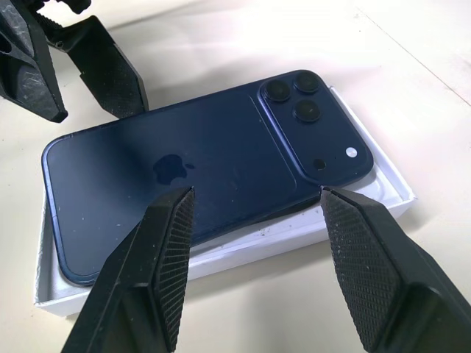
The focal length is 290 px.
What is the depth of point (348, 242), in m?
0.080
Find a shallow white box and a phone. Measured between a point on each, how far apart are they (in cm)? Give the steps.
Shallow white box: at (257, 242), depth ≈ 14.0 cm
Phone: at (257, 146), depth ≈ 15.9 cm
Gap across the image ≈ 4.8 cm
Depth gap = 15.9 - 14.0 = 1.9 cm
Distance = √(gap across the image² + depth gap²) = √(4.8² + 1.9²) = 5.2 cm
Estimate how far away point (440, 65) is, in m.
0.263
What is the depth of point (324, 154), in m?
0.166
